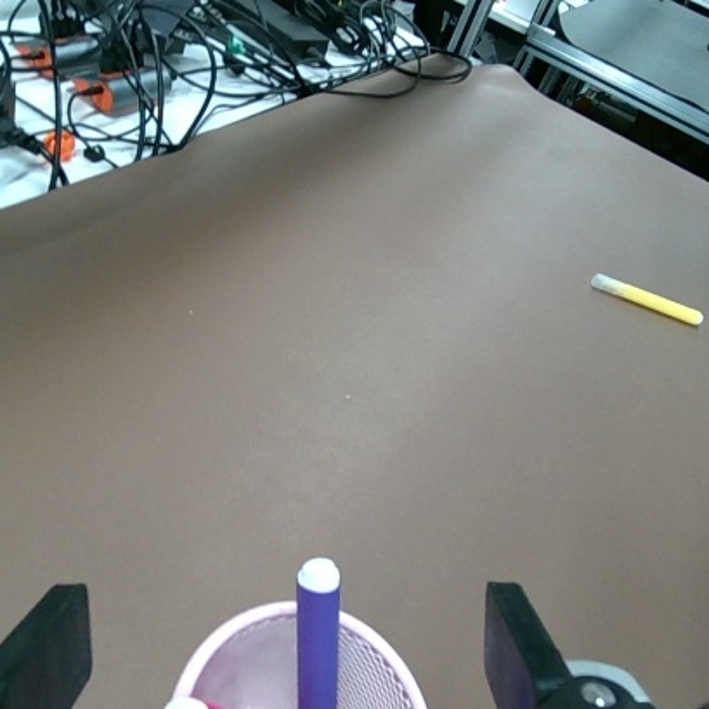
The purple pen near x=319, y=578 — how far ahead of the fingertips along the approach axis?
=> About 3.6 centimeters.
